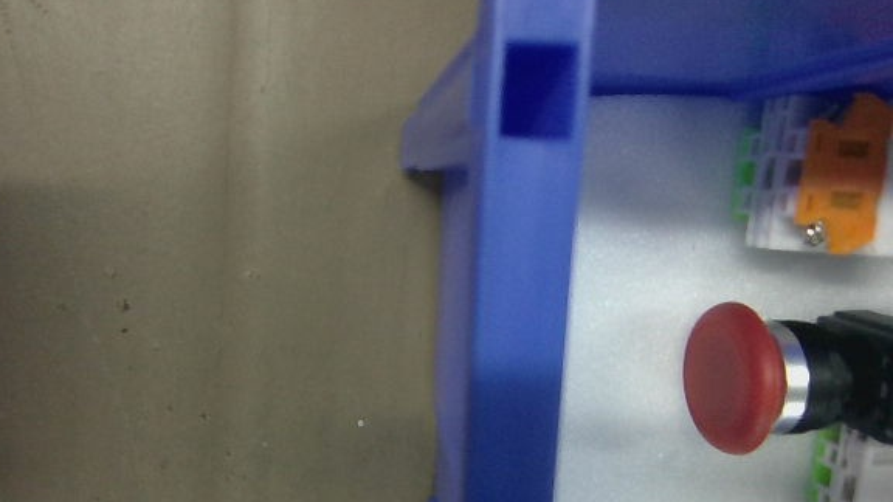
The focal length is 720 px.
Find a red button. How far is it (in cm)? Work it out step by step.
Location: (732, 366)
Endpoints: (734, 302), (734, 453)
Size in the image = 453 − 302 = 151 px
Physical size ≈ 4.0 cm
Depth = focal length × physical size ÷ size in the image = 720 × 4.0 ÷ 151 = 19.1 cm
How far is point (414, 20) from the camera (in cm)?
20.2
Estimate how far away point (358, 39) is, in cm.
20.2
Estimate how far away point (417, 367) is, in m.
0.22
